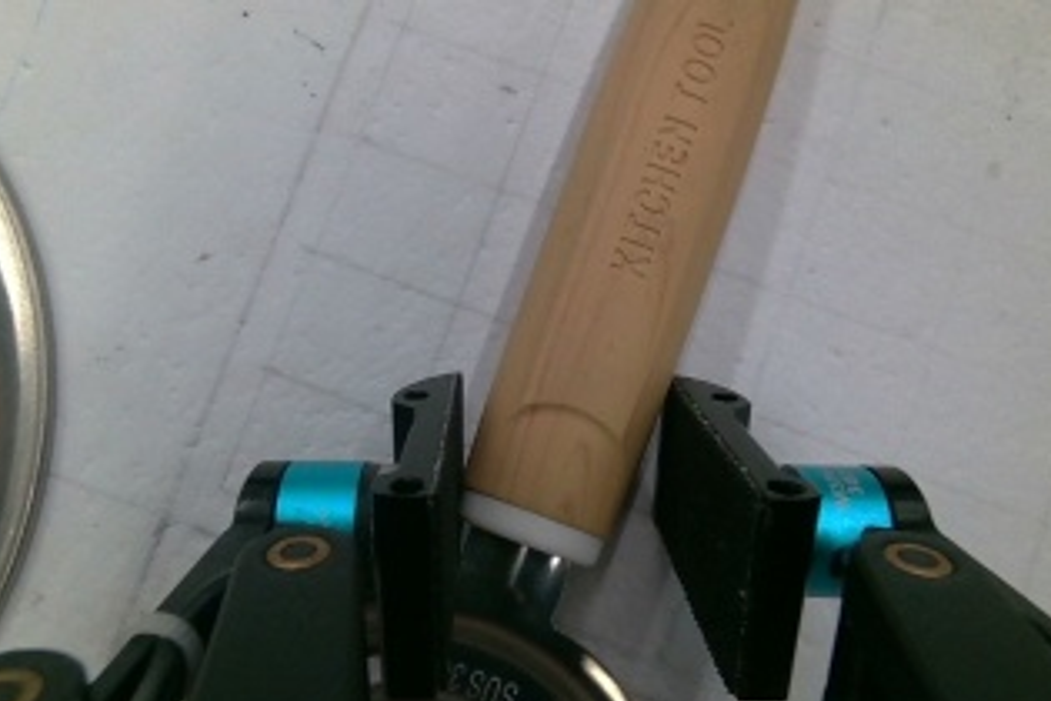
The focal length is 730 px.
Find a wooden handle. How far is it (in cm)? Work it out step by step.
Position in the image: (682, 95)
Opposite edges: (547, 232), (701, 287)
Span in the image = sqrt((701 - 547)^2 + (287 - 232)^2) = 164 px
Physical span: about 2.2 cm
Depth = focal length * physical span / span in the image = 730 * 2.2 / 164 = 9.8 cm
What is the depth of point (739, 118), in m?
0.098
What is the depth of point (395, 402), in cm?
8.6
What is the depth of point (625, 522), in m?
0.109
